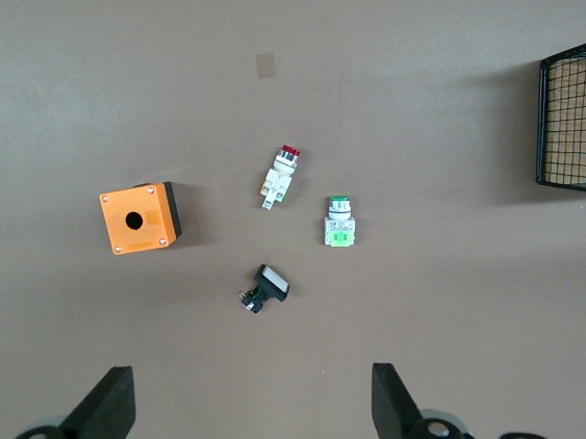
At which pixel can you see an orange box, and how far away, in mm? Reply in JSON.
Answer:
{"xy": [137, 218], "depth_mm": 492}

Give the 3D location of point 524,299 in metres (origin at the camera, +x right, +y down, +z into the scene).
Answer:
(0.321, 0.111, 0.566)

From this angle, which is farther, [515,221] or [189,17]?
[515,221]

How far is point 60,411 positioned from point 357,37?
684 millimetres

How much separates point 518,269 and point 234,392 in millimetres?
440

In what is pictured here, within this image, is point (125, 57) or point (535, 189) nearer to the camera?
point (125, 57)

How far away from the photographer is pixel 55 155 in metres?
0.528

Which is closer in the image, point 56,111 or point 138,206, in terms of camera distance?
point 138,206

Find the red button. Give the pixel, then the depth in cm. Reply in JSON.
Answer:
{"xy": [280, 174], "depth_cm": 50.3}

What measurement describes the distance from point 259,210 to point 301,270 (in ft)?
0.333

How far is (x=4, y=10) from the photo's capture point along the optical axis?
1.626 feet

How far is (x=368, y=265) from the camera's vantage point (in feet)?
1.828

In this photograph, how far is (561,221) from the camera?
1.793 ft

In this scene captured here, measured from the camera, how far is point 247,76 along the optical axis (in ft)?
1.679

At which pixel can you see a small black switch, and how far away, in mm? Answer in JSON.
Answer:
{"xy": [265, 289], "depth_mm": 528}

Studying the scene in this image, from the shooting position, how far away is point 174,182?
21.09 inches

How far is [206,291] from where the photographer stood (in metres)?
0.563

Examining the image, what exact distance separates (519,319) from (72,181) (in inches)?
25.50

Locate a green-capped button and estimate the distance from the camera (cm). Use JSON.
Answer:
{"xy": [339, 223], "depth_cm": 51.8}

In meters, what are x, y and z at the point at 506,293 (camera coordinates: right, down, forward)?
(0.296, 0.103, 0.564)

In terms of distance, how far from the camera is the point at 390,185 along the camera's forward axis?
1.763 feet
